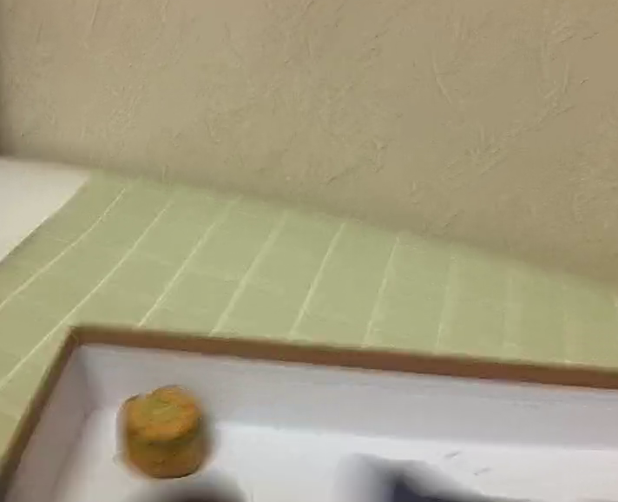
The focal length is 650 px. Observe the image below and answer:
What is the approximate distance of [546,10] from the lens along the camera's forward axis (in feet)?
1.213

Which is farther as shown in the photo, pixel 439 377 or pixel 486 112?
pixel 486 112

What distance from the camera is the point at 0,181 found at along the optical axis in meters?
0.461

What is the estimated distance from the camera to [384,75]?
1.367 ft

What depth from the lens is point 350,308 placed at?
0.352 metres

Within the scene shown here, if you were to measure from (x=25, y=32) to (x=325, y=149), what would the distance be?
25.4cm

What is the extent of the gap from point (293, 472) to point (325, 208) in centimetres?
25.0

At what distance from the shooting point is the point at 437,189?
0.442m

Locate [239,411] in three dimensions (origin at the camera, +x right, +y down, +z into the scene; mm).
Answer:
(-28, 67, 267)

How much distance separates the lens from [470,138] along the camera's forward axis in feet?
1.378

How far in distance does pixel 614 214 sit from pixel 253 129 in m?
0.262

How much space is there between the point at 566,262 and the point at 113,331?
0.323m

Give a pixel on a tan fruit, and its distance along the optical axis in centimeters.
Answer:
(163,441), 23.4 centimeters

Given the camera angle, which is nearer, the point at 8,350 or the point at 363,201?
the point at 8,350

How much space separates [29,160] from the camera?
0.513 meters

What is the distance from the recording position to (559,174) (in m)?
0.414

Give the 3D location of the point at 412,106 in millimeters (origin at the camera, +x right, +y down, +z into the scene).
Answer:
(70, -96, 421)

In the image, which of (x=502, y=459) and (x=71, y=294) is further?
(x=71, y=294)
